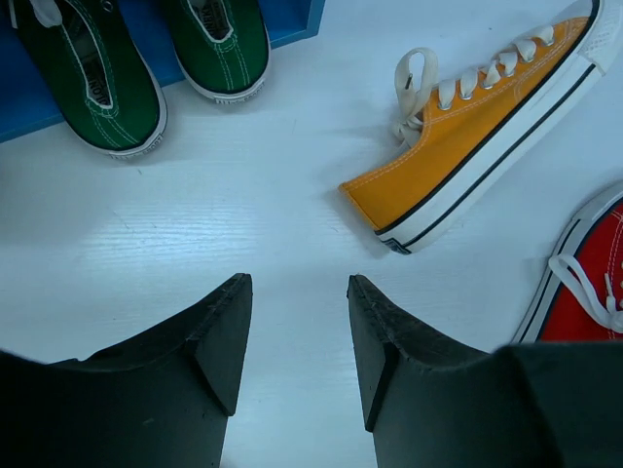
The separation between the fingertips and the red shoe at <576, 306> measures 256 mm.
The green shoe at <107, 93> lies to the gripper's left.
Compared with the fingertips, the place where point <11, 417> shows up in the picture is lower.
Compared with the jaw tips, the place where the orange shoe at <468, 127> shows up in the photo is higher.
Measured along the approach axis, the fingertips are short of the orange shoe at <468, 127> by 142 mm.
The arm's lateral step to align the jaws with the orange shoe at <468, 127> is 112 mm right.
